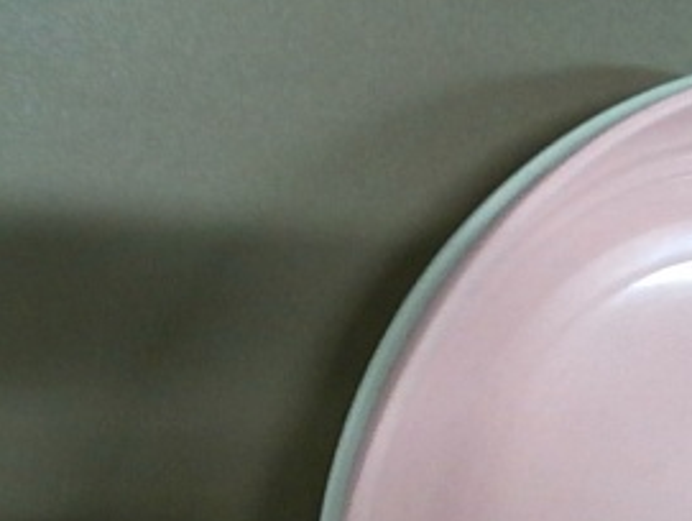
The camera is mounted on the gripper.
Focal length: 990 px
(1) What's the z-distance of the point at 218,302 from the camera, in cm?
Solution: 18.7 centimetres.
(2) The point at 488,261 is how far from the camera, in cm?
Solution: 18.2 centimetres.
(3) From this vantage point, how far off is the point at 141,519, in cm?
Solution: 18.7 centimetres.
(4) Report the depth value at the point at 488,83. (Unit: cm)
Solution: 20.1 centimetres.
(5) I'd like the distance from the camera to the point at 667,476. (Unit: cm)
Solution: 21.9 centimetres.
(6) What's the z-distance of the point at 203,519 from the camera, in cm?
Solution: 19.1 centimetres.
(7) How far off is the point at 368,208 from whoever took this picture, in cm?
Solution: 19.5 centimetres.
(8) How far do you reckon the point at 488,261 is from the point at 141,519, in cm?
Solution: 8.2 centimetres.
